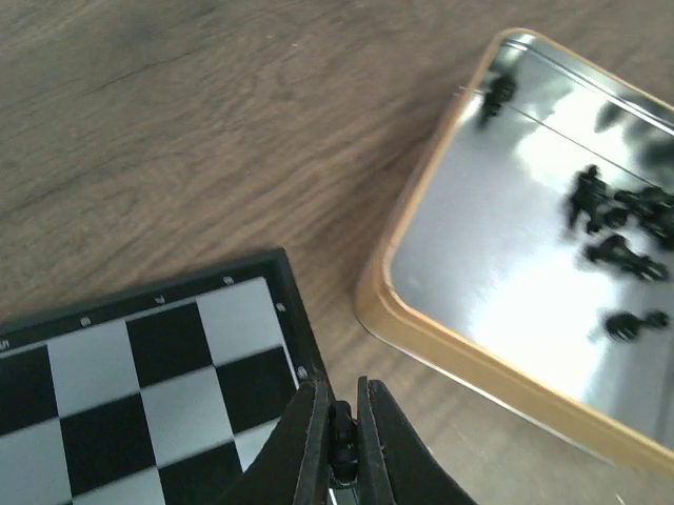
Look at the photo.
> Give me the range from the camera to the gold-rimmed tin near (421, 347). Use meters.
Estimated at 0.197 m.
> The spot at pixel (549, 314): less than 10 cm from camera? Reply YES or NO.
NO.
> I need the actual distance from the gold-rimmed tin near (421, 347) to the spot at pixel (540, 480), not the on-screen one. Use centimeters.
Best guess: 9.4 cm.
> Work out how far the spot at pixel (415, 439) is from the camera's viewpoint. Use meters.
Its depth is about 0.065 m.
